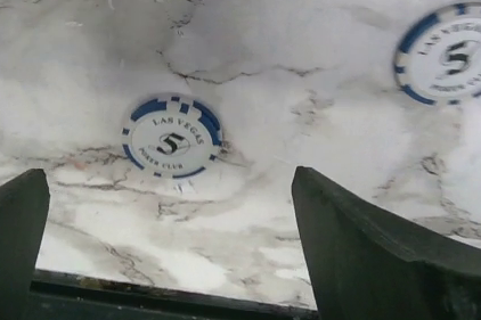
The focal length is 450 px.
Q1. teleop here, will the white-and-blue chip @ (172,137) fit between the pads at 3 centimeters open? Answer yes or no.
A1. No.

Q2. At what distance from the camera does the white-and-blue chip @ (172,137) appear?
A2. 7.4 inches.

